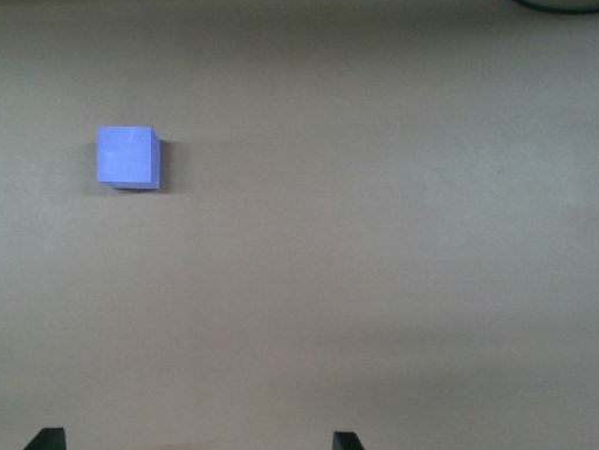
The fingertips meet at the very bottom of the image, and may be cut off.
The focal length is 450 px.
The gripper, to aim squarely at the blue block at x=128, y=148, must move in the image up.
The remaining forward travel before the fingers are even with the blue block at x=128, y=148 is 34.6cm.
Aligning the TCP with the blue block at x=128, y=148 requires a shift to the left.
